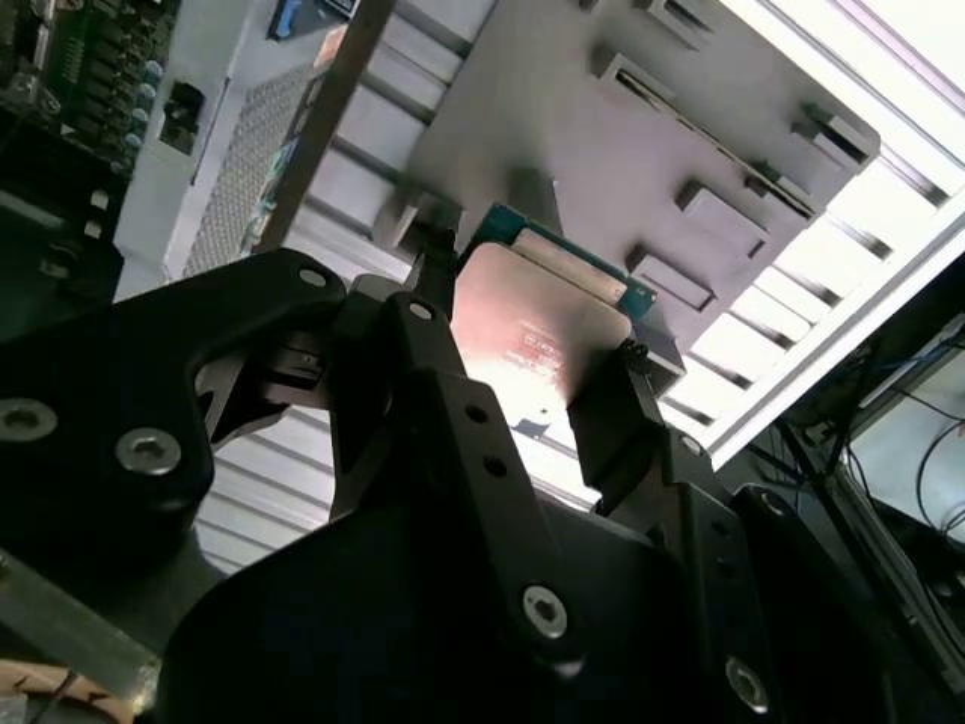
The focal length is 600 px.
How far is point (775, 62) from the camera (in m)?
0.306
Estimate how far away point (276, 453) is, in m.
0.474
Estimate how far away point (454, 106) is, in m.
0.323
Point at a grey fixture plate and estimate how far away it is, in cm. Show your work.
Location: (528, 104)
Edges: (471, 55), (793, 237)
Span in pixels = √((793 - 471)² + (237 - 55)²) = 370 px
True span ≈ 21.5 cm
Depth = focal length · true span / span in pixels = 600 · 21.5 / 370 = 34.9 cm
